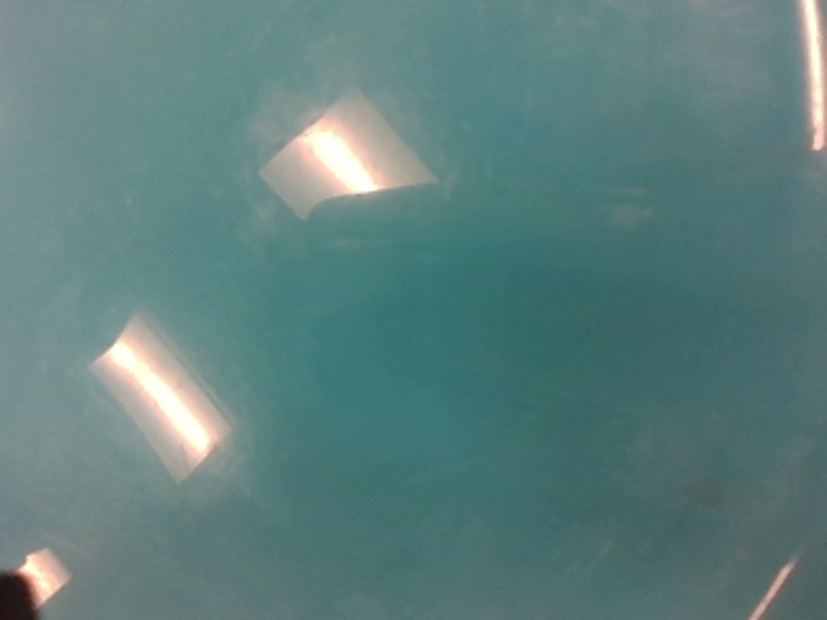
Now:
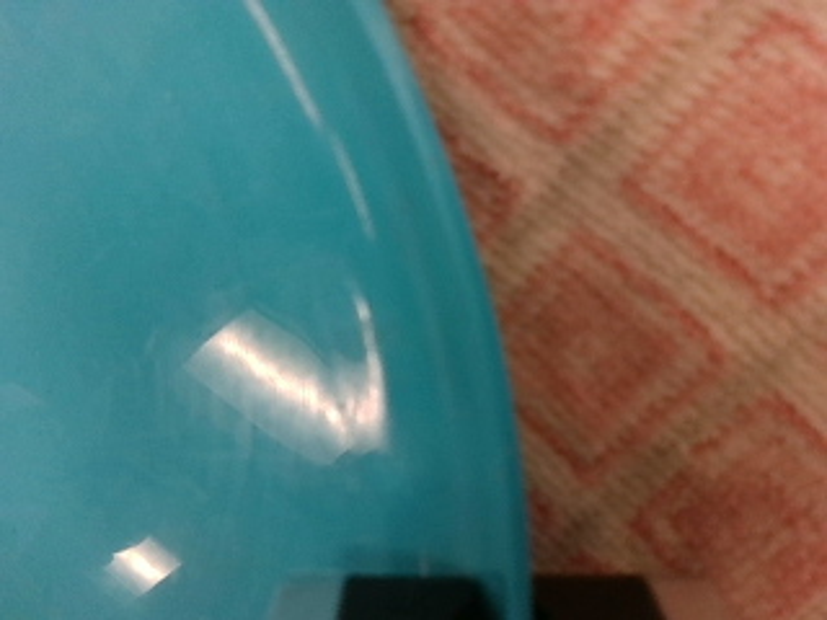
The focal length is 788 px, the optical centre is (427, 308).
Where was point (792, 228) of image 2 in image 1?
out of view
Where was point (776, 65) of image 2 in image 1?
out of view
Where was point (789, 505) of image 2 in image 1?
out of view
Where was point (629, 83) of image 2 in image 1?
out of view
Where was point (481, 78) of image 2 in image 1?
out of view
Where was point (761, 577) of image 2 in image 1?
out of view
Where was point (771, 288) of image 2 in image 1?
out of view
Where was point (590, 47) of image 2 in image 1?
out of view
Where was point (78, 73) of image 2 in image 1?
out of view
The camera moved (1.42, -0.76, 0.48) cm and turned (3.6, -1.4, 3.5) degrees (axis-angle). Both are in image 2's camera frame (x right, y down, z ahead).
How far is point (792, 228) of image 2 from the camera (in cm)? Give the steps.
In image 1: out of view, so can't triangulate
Depth: about 6.1 cm
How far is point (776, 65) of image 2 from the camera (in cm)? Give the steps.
In image 1: out of view, so can't triangulate
Depth: about 6.0 cm
